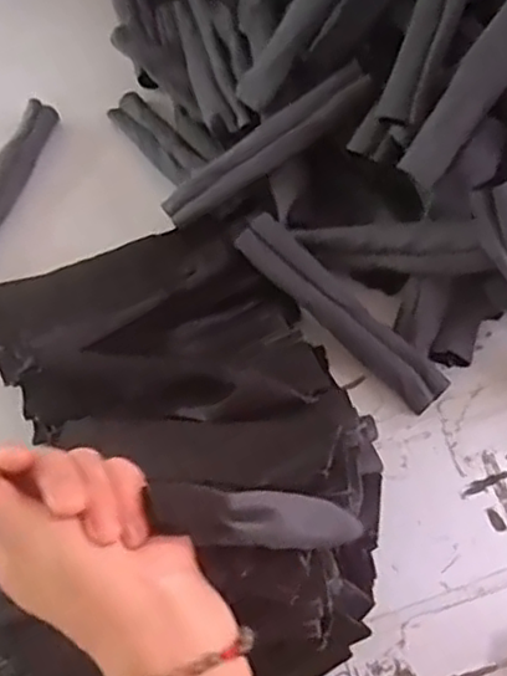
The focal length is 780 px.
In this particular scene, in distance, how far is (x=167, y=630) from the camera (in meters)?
0.337

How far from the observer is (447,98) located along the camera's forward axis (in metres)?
0.525

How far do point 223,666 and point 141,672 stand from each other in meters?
0.035

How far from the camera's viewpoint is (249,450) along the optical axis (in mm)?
486

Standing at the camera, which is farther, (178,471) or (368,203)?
(368,203)

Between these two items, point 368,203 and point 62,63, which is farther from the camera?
point 62,63

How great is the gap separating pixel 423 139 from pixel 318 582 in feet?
0.988

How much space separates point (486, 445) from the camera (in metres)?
0.551

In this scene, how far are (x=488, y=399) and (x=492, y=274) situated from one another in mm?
93

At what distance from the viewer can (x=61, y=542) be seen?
1.155 feet

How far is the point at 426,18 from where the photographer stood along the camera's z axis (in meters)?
0.541

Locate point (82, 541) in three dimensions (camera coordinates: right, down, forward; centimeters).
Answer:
(-7.5, 9.0, 35.2)

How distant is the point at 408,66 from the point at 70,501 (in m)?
0.369

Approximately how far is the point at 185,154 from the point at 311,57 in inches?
5.17

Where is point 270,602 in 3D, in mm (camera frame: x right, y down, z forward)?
(10, 157, 457)

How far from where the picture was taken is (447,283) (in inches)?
22.53

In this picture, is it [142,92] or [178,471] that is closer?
[178,471]

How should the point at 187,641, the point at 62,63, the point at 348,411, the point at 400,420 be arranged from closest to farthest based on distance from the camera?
1. the point at 187,641
2. the point at 348,411
3. the point at 400,420
4. the point at 62,63

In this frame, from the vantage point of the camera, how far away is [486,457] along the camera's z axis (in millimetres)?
547

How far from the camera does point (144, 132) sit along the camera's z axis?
0.704 m

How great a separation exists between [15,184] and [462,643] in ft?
1.707

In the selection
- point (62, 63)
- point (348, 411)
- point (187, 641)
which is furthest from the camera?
point (62, 63)

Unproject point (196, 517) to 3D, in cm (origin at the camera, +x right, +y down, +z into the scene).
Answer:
(-3.2, 10.2, 44.5)
